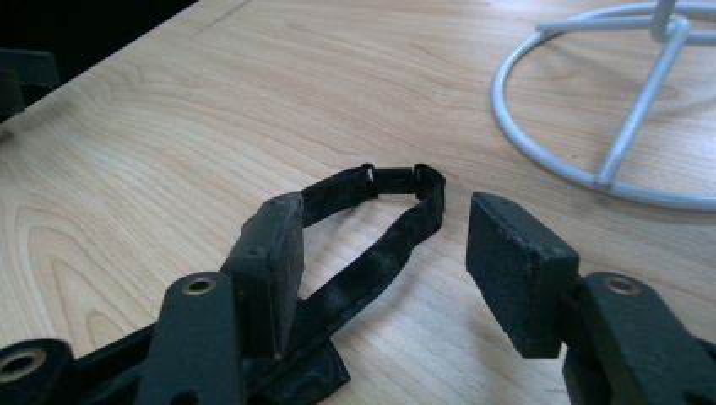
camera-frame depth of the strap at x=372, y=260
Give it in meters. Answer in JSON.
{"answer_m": 0.120}

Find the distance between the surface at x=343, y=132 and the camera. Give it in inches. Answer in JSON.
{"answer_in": 7.6}

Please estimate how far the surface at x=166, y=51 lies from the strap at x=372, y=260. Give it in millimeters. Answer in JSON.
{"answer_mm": 305}

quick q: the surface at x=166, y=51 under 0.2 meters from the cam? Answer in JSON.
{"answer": false}

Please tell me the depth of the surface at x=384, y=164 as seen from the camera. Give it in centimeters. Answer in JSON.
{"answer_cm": 17.1}

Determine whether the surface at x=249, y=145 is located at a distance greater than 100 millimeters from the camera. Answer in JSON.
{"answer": true}

